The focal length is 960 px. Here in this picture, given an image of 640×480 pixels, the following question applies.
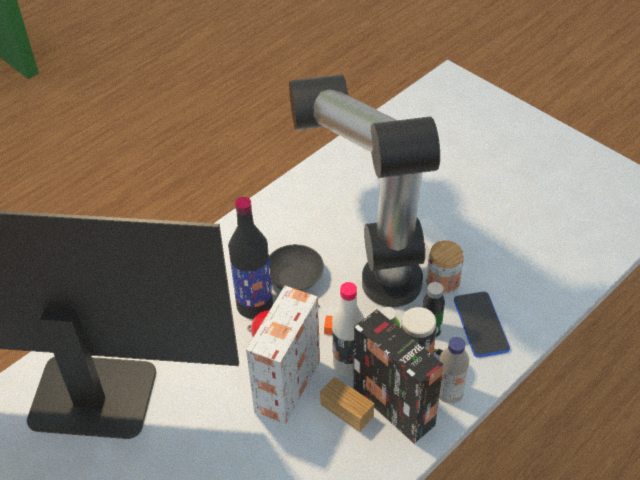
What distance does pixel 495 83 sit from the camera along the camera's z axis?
11.170 feet

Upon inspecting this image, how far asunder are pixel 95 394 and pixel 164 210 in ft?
4.296

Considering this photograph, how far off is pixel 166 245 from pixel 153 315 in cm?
18.7

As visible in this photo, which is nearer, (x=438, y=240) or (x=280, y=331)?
(x=280, y=331)

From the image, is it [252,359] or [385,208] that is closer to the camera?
[252,359]

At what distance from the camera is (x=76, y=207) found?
9.952 feet

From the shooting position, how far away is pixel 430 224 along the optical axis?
2.048 m

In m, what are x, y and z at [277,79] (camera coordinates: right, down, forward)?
(-0.153, -0.576, 3.443)

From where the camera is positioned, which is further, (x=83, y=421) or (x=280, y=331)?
(x=83, y=421)

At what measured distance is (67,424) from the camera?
1.780m

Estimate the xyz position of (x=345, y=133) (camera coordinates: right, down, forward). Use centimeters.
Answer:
(4.7, -19.4, 174.9)

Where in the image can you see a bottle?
(249, 264)

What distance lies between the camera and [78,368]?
5.595ft

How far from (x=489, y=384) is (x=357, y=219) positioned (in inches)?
19.64

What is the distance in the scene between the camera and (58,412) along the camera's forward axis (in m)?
1.798

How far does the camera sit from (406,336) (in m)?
1.666

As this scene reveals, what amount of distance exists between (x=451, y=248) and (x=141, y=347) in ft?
2.143

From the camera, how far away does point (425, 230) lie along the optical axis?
203.7 centimetres
